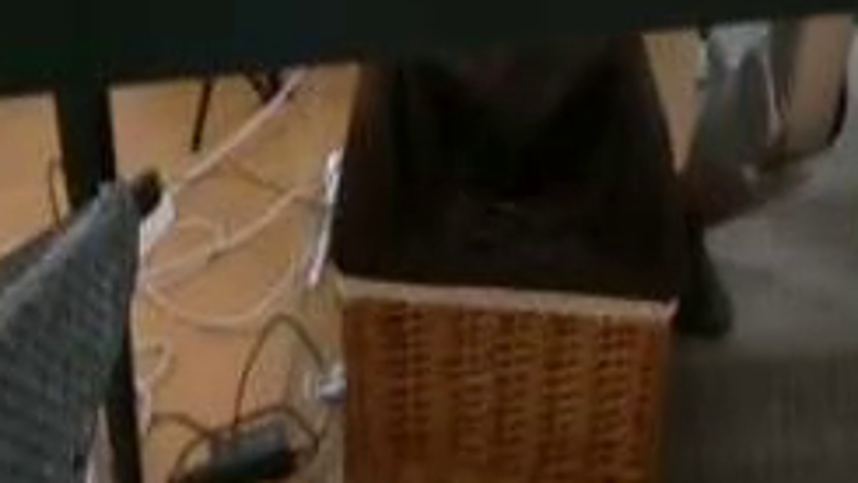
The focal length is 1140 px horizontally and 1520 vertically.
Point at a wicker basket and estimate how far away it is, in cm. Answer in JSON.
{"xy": [495, 397], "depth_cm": 105.3}
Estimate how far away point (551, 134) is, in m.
1.387
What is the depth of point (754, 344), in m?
1.301
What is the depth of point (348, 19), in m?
0.215
